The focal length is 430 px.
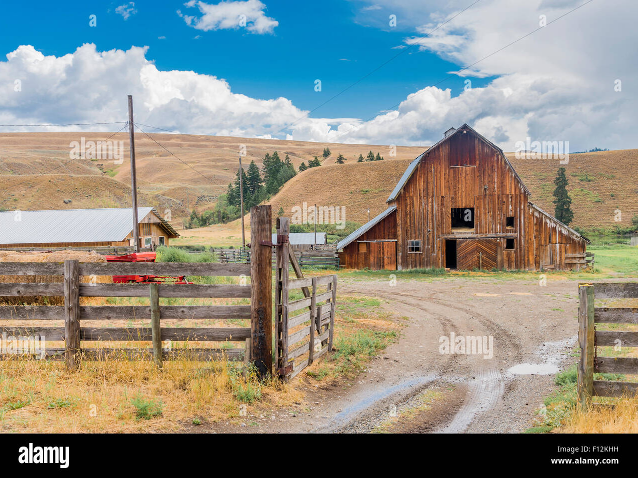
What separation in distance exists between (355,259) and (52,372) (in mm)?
28626

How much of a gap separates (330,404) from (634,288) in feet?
15.2

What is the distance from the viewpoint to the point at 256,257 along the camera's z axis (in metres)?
6.71

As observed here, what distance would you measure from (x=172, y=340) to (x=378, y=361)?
4.79 metres

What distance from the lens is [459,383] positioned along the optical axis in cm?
840

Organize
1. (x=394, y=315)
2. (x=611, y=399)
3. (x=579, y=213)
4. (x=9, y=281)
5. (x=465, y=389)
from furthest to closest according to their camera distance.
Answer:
(x=579, y=213) → (x=394, y=315) → (x=9, y=281) → (x=465, y=389) → (x=611, y=399)

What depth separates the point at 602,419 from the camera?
528cm

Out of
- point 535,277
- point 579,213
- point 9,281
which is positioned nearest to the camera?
point 9,281

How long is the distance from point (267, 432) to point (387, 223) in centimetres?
2834

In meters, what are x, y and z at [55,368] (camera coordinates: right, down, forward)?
(-4.12, 2.04, 6.73)

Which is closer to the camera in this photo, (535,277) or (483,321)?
(483,321)

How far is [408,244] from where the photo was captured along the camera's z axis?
107 ft

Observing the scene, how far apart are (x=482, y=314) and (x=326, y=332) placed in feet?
27.1

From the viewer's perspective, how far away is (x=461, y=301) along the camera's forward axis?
1869cm

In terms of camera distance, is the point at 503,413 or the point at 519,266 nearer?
the point at 503,413

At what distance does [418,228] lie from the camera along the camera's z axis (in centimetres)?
3232

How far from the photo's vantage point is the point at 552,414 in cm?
608

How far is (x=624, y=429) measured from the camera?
16.0 feet

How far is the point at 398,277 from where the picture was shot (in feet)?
97.2

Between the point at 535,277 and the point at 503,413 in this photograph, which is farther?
the point at 535,277

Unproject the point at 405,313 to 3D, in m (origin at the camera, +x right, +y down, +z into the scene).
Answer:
(3.21, 2.77, 16.00)
